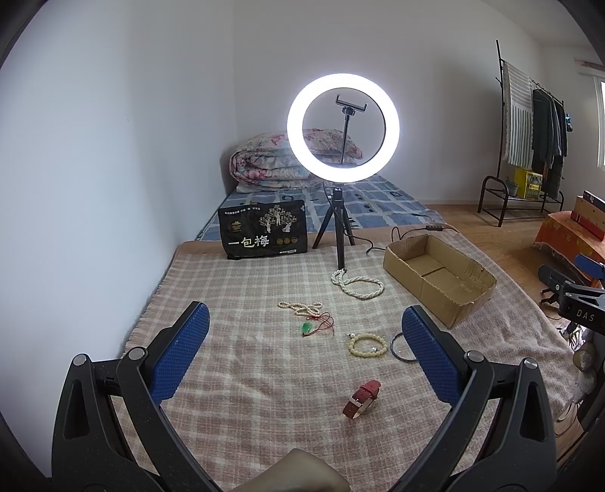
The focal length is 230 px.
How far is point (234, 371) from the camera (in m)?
0.326
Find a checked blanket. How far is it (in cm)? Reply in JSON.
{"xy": [246, 379], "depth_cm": 31.4}
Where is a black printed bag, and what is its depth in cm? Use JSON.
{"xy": [263, 234], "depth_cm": 62.0}
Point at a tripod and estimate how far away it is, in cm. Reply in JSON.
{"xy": [338, 205], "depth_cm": 57.4}
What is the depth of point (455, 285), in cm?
47.1
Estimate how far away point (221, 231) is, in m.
0.602
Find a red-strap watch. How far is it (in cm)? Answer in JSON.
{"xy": [361, 399], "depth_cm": 23.5}
